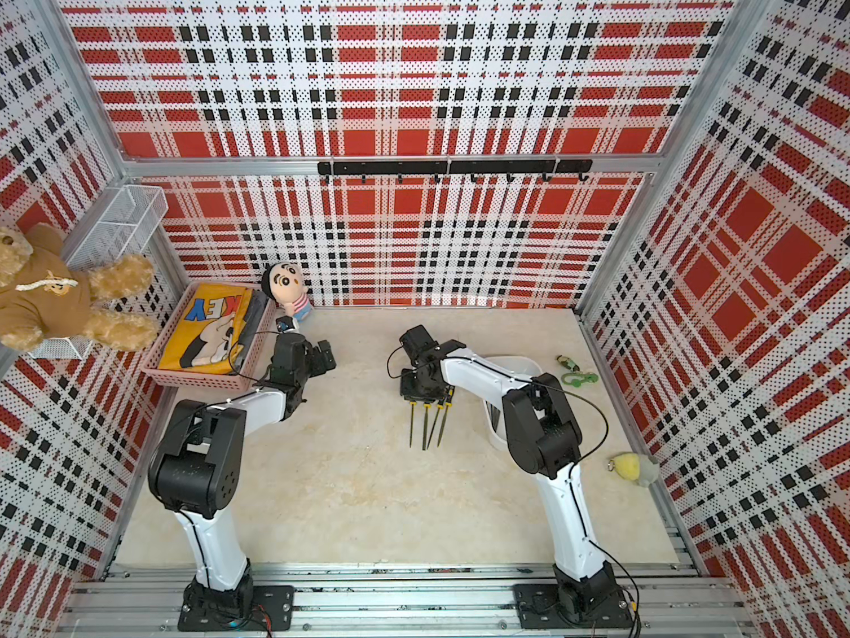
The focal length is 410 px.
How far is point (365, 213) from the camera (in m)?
1.053
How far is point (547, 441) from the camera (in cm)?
59.9
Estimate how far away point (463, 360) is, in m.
0.734
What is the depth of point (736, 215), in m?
0.768
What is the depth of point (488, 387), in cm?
66.4
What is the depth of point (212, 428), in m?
0.561
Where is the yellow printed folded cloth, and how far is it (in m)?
(207, 335), 1.087 m
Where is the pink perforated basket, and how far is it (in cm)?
(210, 380), 102.1 cm
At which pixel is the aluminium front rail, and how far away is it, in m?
(409, 595), 0.775 m
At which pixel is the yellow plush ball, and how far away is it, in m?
(627, 464), 0.877 m
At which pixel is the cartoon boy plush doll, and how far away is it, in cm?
(283, 280), 110.6 cm
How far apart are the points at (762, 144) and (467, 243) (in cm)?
58.9
